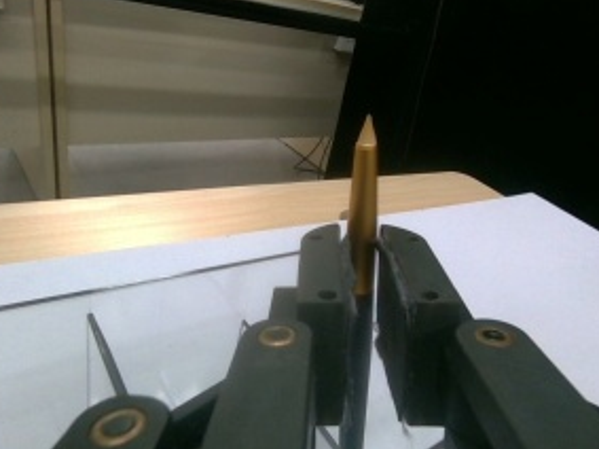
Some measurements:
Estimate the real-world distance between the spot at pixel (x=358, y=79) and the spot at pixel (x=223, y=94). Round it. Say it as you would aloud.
fifty centimetres
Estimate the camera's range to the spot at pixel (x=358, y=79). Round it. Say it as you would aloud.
one hundred thirty centimetres
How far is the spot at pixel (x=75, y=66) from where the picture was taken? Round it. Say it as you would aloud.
one hundred twenty-six centimetres
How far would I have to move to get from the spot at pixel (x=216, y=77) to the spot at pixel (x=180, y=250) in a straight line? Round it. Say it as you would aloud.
one hundred thirty-three centimetres
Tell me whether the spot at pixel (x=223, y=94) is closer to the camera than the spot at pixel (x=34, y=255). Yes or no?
no
